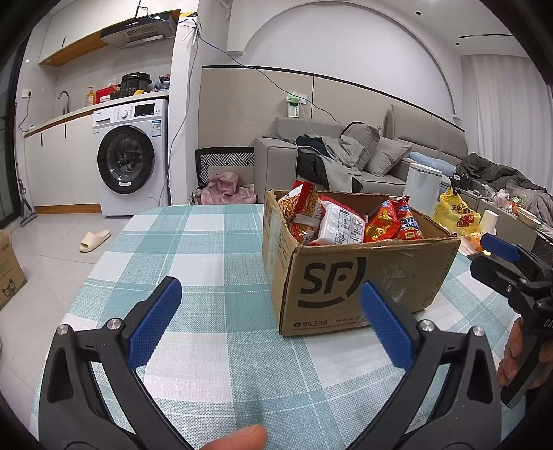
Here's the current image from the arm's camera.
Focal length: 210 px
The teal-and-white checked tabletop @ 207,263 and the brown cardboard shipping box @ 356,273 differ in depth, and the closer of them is the brown cardboard shipping box.
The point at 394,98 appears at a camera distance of 206 centimetres.
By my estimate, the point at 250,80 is 176 centimetres from the camera.
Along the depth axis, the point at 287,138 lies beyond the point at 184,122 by 59 centimetres.
